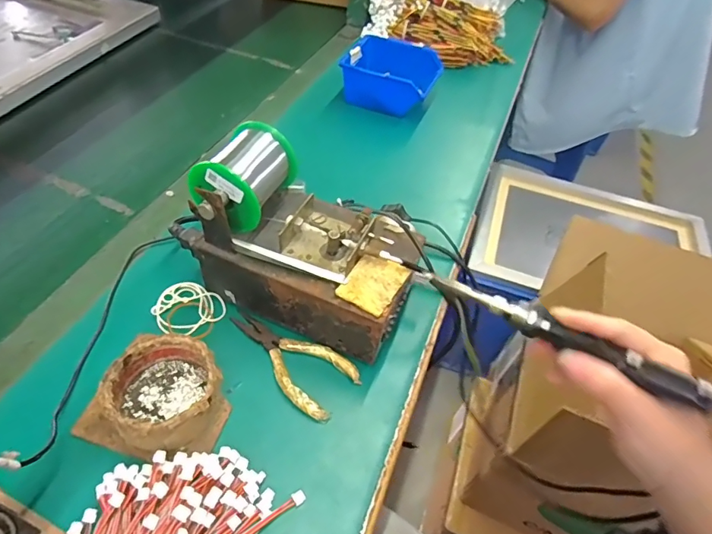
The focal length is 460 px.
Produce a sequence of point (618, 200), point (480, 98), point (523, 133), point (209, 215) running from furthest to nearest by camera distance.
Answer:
point (523, 133) > point (618, 200) > point (480, 98) > point (209, 215)

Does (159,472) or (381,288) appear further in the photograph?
(381,288)

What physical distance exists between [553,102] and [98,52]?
3.623 feet

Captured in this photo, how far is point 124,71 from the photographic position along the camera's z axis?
74.0 cm

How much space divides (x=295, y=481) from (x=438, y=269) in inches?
10.66

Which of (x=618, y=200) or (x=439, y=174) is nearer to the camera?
(x=439, y=174)

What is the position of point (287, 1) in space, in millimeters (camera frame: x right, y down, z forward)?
(-152, -573, 993)

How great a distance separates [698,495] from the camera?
0.294 m

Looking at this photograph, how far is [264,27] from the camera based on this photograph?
3.419 ft

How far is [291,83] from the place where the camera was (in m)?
0.729

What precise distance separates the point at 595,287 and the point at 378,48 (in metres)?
0.524

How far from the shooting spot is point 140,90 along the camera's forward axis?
0.721 meters

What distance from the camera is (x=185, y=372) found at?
379 millimetres

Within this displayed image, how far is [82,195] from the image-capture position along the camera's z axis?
1.719 feet

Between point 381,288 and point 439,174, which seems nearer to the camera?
point 381,288

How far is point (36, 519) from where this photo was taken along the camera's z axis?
11.63 inches

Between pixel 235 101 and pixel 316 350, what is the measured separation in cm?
45.7

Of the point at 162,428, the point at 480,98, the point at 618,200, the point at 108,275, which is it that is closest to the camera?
the point at 162,428

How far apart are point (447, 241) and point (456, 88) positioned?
0.385m

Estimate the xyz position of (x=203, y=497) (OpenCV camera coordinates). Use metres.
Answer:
(-0.106, 0.159, 0.304)

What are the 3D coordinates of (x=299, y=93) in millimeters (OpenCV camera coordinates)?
(-91, -272, 718)

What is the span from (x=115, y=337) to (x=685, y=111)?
136.1 centimetres

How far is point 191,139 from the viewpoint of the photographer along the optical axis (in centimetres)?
62.4
